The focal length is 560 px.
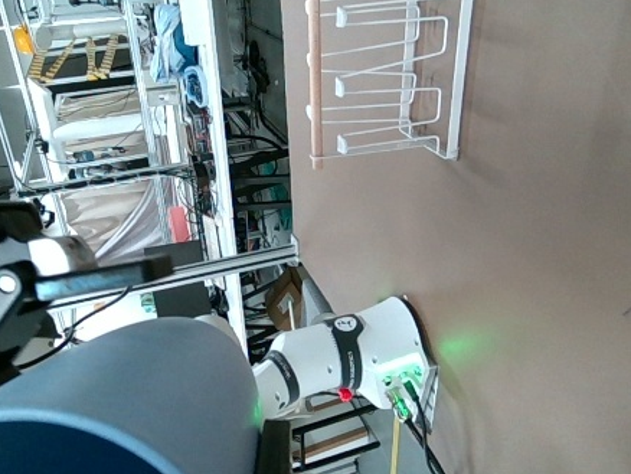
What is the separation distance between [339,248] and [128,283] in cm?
107.1

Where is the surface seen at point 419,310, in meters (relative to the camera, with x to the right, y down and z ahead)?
(0.178, 0.126, 0.959)

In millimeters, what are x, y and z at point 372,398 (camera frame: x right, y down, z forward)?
(97, 277, 957)

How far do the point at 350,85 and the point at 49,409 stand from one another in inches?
36.21

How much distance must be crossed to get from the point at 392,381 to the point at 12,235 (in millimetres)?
785

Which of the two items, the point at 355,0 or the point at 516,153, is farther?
the point at 355,0

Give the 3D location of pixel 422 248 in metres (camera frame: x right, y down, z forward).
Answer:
(0.172, 0.019, 0.907)

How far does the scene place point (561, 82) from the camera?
1.854 ft

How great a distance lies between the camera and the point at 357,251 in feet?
3.908

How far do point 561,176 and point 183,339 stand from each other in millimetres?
532

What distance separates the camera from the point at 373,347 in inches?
36.66

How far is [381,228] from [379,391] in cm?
29.8

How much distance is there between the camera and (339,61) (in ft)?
3.347

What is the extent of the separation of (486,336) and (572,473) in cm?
19.7

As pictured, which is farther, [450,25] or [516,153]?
[450,25]

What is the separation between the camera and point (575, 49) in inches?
21.27

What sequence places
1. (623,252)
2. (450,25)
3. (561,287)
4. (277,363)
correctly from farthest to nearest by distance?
(277,363), (450,25), (561,287), (623,252)

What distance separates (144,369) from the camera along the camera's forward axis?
0.128 metres

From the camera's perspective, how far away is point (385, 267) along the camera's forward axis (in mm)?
1062

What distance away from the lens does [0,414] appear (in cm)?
10.1

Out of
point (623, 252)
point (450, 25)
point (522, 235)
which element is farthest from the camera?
point (450, 25)

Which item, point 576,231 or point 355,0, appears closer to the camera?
point 576,231

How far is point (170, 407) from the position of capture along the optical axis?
4.65 inches
